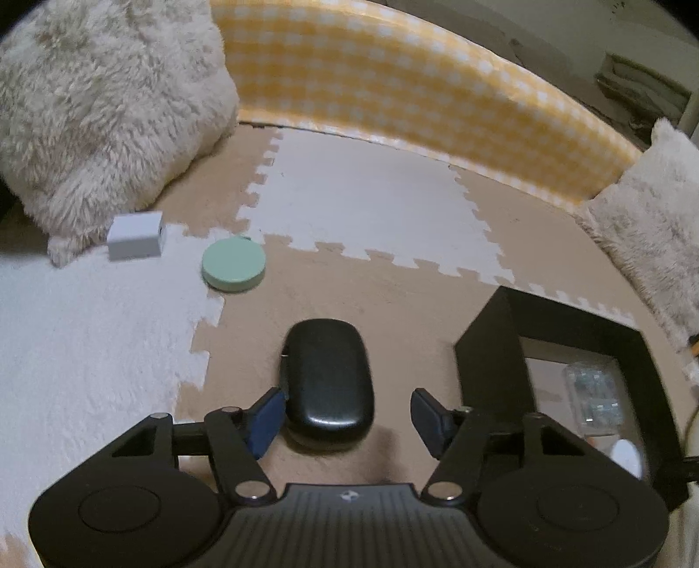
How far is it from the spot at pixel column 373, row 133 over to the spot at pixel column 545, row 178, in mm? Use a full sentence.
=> In the real scene, the spot at pixel column 373, row 133 and the spot at pixel column 545, row 178 are separated by 344mm, point to point.
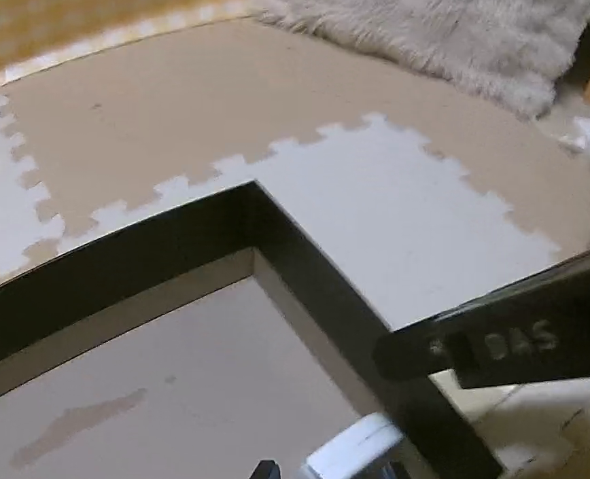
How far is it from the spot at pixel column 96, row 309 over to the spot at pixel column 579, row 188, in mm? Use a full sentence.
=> In the real scene, the spot at pixel column 96, row 309 and the spot at pixel column 579, row 188 are separated by 398mm, point to point.
